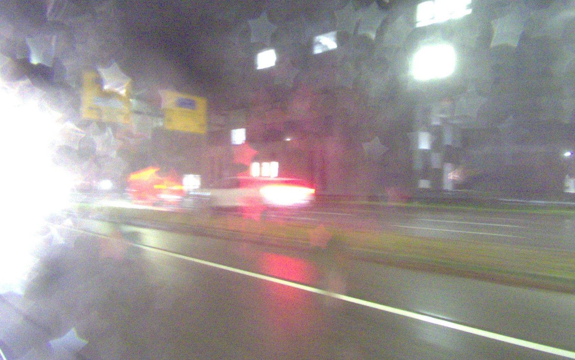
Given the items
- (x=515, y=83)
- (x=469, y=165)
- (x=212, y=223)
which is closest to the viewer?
(x=212, y=223)

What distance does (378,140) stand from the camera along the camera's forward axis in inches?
1157

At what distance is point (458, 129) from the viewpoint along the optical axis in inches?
1671

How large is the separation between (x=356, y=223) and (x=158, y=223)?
6201mm

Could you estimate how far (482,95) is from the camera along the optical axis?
2490 cm

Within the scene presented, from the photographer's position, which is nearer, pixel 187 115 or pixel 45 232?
pixel 45 232

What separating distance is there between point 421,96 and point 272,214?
67.7 feet

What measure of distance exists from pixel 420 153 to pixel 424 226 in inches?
756

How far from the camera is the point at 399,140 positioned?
93.1ft

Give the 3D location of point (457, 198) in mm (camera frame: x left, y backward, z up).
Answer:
(-12304, -25858, -1308)

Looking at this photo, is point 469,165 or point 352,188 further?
point 469,165

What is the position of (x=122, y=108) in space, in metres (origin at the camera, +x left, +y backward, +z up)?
(11.18, -23.12, 4.71)

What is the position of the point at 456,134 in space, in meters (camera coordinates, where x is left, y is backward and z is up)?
(-20.18, -42.58, 5.26)

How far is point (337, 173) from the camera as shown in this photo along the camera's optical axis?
31.7 m

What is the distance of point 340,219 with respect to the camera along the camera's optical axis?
12904 millimetres

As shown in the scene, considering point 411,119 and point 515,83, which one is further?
point 411,119

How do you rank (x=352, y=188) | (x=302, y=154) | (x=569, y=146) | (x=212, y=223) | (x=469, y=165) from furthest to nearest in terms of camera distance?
(x=469, y=165)
(x=569, y=146)
(x=302, y=154)
(x=352, y=188)
(x=212, y=223)

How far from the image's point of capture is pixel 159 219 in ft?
35.5

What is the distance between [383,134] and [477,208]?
1198cm

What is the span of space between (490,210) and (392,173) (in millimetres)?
11385

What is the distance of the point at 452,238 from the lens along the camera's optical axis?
8456mm

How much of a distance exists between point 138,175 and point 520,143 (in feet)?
164

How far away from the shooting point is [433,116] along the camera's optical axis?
31.7m
